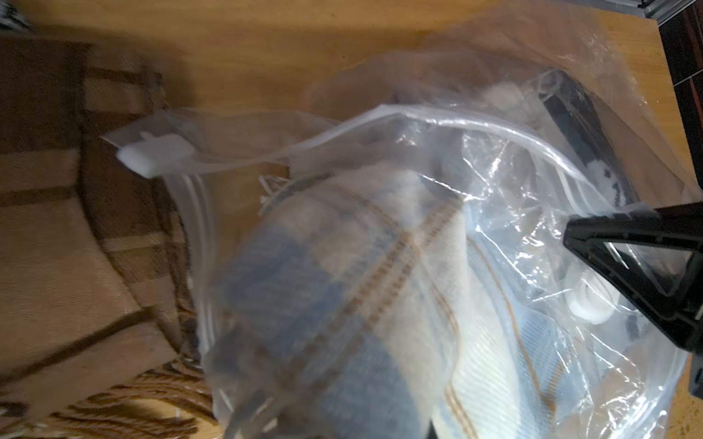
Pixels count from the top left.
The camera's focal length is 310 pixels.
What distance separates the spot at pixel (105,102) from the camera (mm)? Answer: 239
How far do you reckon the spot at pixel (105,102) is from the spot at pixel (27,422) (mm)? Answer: 195
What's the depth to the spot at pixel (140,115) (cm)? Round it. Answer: 25
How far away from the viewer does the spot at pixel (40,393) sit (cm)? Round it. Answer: 20
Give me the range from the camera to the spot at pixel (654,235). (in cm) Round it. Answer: 13
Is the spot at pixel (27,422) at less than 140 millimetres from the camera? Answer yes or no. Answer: no
